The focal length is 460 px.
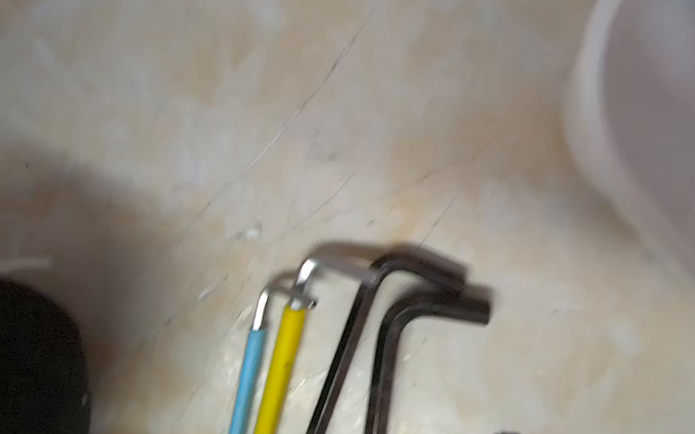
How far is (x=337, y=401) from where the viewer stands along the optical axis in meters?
0.206

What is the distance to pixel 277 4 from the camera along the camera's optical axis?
207mm

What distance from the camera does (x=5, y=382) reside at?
16.1 cm

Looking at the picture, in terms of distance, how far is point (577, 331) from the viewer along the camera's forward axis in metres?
0.192

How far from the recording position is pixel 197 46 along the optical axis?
0.214 meters

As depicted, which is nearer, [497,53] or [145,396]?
[497,53]

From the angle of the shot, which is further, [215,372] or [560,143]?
[215,372]

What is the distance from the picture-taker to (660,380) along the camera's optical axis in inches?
7.35

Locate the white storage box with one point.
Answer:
[615,23]

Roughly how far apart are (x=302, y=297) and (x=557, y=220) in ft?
0.383

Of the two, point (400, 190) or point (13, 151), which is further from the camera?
point (13, 151)

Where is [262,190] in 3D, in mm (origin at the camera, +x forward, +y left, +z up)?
(213, 35, 11)

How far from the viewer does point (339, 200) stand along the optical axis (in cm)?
20.7

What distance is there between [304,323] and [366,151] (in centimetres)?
7.7

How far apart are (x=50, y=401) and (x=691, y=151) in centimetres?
25.6

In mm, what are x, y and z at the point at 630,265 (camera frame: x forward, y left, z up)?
(186, -127, -21)

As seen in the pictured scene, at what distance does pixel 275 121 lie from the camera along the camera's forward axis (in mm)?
210

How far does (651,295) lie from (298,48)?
0.617 feet
